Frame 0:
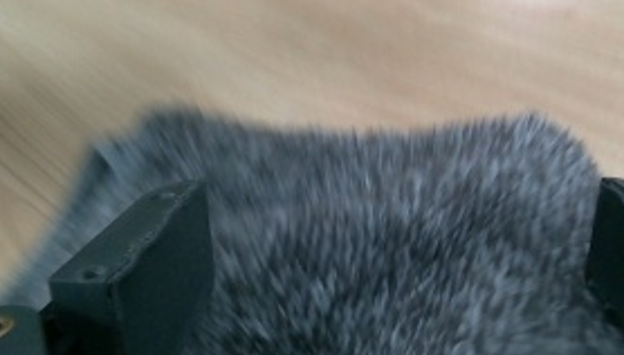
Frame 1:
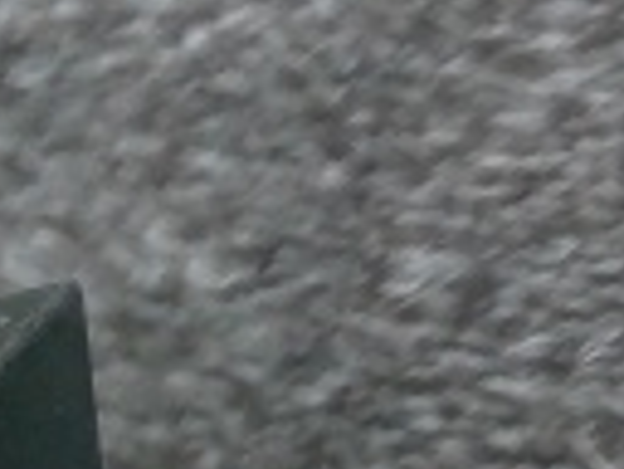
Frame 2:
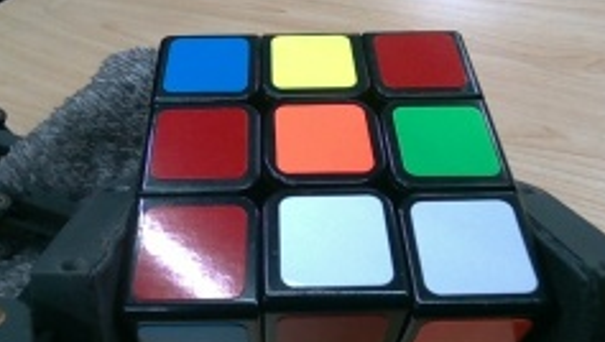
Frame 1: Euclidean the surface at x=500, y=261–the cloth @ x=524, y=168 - 0.014 meters
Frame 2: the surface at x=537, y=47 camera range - 0.310 meters
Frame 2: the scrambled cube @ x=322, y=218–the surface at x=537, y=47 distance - 0.271 meters
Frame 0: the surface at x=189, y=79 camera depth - 0.220 meters
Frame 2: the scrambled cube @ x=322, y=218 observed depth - 0.081 meters
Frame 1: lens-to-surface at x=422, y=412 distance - 0.117 meters
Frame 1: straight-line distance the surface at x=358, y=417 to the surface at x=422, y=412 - 0.007 meters
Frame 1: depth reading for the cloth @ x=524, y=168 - 0.133 meters
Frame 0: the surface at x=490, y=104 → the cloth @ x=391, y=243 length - 0.085 meters
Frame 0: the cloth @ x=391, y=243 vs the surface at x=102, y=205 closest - the cloth @ x=391, y=243
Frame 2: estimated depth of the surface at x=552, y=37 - 0.315 meters
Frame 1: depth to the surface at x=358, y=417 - 0.117 meters
